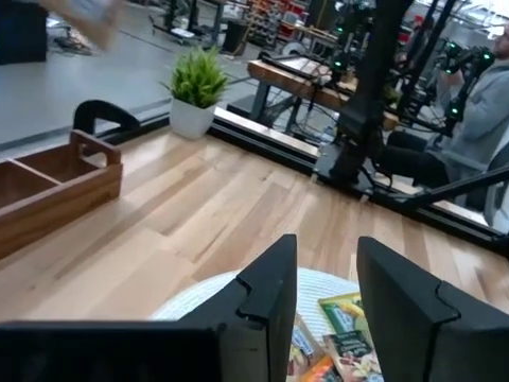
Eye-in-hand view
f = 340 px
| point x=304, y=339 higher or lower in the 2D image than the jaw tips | Lower. |
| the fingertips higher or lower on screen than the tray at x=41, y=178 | Lower. |
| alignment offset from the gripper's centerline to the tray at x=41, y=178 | 11.1 inches to the left; 2.0 inches down. |
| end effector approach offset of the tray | 9.4 inches. |
